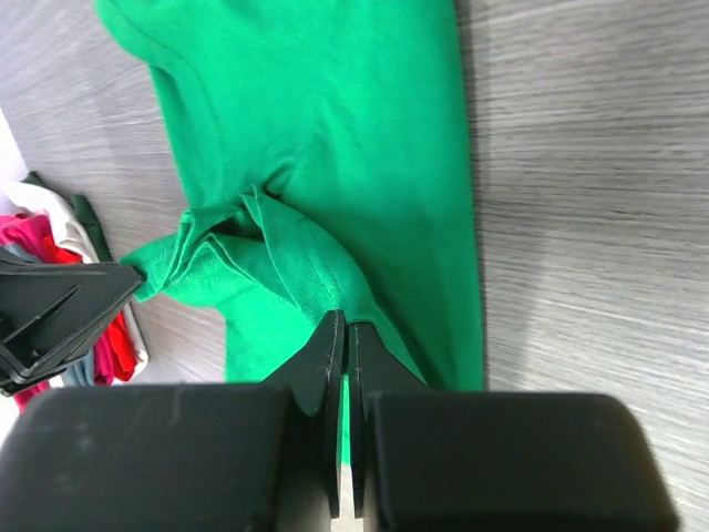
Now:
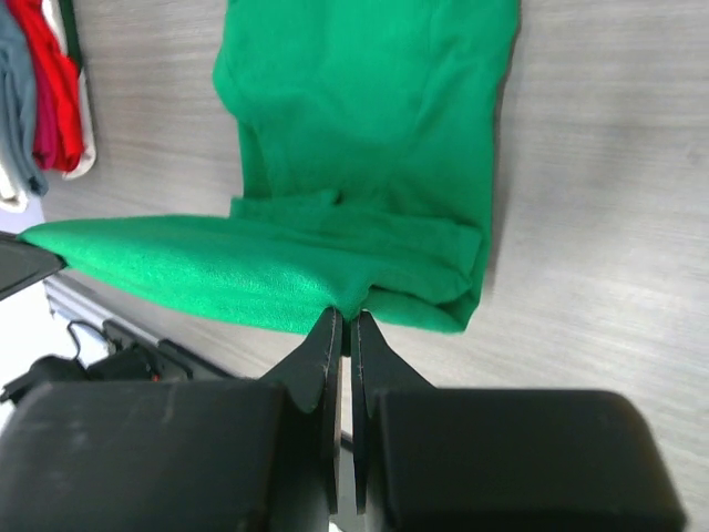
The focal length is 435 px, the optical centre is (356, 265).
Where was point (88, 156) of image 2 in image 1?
[141, 360]
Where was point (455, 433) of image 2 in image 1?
on the gripper
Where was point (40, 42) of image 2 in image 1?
hidden
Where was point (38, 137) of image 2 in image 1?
[97, 365]
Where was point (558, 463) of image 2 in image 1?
on the gripper
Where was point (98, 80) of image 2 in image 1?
[138, 303]
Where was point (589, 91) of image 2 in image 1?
hidden
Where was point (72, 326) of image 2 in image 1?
hidden
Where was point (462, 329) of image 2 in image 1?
out of view
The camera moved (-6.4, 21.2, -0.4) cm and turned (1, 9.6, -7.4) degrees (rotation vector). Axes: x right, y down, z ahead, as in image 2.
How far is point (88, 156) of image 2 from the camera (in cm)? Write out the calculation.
Same point in image 1: (141, 360)
Lens distortion: small
Without the rotation = (141, 360) rotated by (-1, -9.6, 7.4) degrees = (27, 342)
Disparity in y = 342 - 156 = 186 px
Pixels from centre = 342 - 265 = 77 px
Depth = (focal length * move down - pixels from centre * move ahead) / disparity = (435 * 21.2 - 77 * (-0.4)) / 186 = (9222 - (-30.8)) / 186 = 9252.8 / 186 = 49.7 cm
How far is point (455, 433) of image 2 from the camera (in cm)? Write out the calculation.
Same point in image 1: it moves with the camera, so can't triangulate
Depth ~ 3.2 cm
